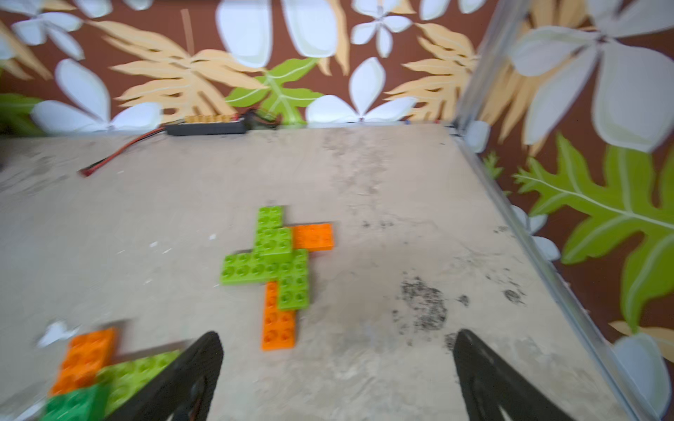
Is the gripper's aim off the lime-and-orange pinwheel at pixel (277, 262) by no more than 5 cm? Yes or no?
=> No
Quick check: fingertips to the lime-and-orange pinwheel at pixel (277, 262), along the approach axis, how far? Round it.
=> 15 cm
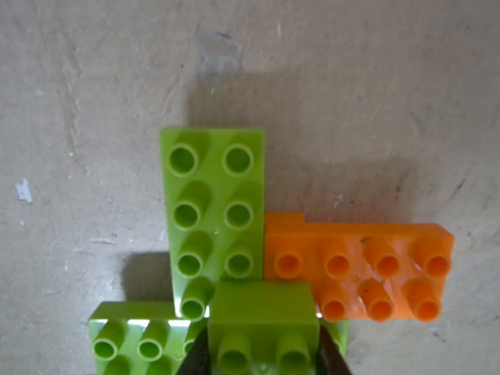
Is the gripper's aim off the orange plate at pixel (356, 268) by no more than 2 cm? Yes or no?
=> No
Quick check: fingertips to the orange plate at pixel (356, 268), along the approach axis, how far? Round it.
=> 1 cm
